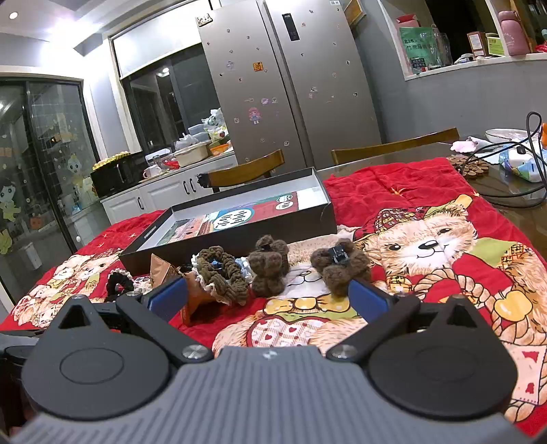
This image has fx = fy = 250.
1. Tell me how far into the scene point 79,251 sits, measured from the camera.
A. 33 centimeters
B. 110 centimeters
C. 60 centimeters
C
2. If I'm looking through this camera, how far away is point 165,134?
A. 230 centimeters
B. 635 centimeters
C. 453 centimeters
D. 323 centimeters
A
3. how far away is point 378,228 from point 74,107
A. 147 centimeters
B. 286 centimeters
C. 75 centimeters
B
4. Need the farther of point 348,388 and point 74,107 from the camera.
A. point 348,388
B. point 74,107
B
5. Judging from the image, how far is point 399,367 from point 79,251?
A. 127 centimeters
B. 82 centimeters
B
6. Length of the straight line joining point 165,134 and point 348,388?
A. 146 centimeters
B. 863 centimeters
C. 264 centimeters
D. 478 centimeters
C
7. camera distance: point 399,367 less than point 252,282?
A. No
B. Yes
B
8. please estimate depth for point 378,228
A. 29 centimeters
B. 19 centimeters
A
